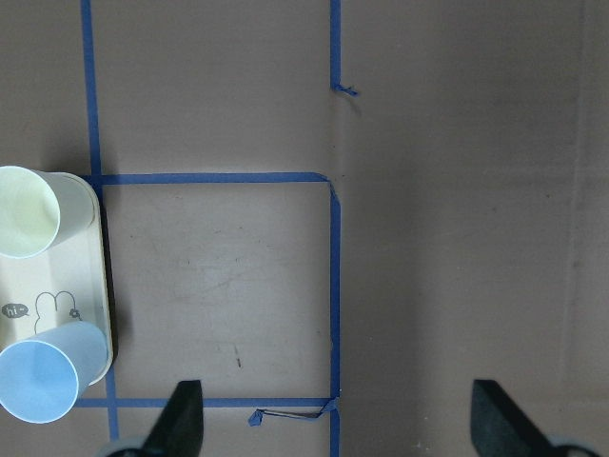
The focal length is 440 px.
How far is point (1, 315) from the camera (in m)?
0.468
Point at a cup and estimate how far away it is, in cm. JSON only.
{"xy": [48, 368], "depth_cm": 44.4}
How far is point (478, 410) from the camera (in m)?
0.141
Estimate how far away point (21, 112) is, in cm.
43.9
